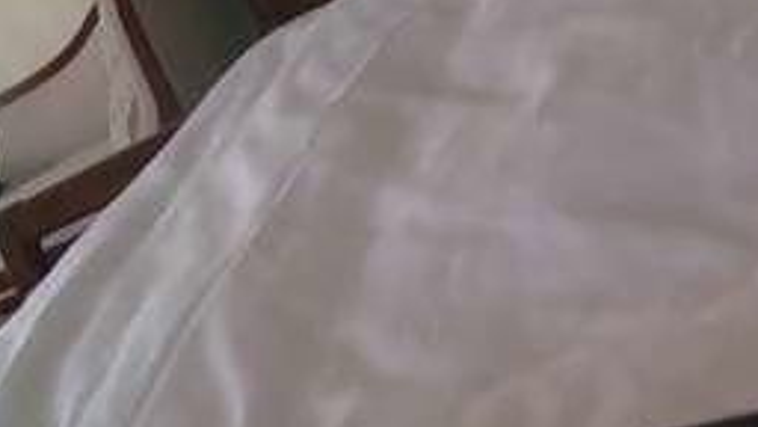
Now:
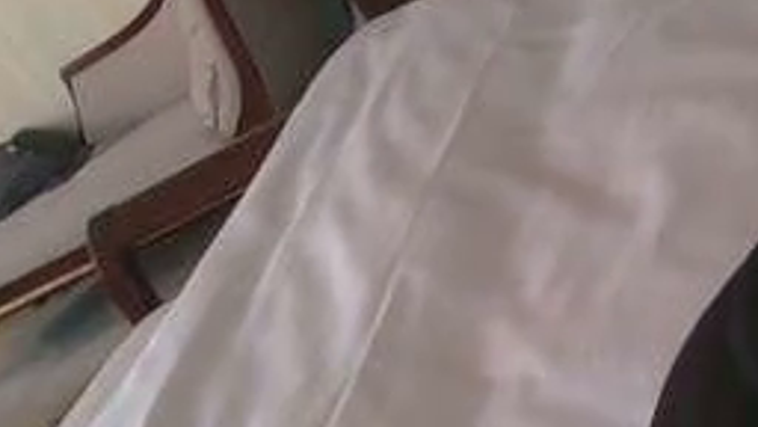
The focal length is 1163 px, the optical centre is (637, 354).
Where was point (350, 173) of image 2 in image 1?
[258, 118]
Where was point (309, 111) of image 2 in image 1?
[222, 93]
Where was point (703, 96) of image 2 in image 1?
[593, 13]
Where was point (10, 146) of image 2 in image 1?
out of view
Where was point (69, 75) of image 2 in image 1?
out of view
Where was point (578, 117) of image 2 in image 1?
[478, 48]
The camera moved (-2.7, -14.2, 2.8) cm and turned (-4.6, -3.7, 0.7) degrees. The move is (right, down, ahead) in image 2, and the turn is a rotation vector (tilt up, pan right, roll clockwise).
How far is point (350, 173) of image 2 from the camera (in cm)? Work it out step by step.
In image 1: (258, 118)
Lens distortion: small
Corrected for the turn = (258, 118) rotated by (4.6, 3.7, -0.7) degrees = (330, 29)
Shift in y = 29 - 173 = -144 px
Pixels from centre = 29 - 354 = -325 px
Depth = (focal length * move down - pixels from centre * move ahead) / shift = (1163 * (-14.2) - (-325) * 2.8) / (-144) = (-16514.6 - (-910)) / (-144) = -15604.6 / (-144) = 108.4 cm
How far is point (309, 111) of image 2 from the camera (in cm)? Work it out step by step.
In image 1: (222, 93)
Lens distortion: small
Corrected for the turn = (222, 93) rotated by (4.6, 3.7, -0.7) degrees = (293, 4)
Shift in y = 4 - 111 = -107 px
Pixels from centre = 4 - 354 = -350 px
Depth = (focal length * move down - pixels from centre * move ahead) / shift = (1163 * (-14.2) - (-350) * 2.8) / (-107) = (-16514.6 - (-980)) / (-107) = -15534.6 / (-107) = 145.2 cm
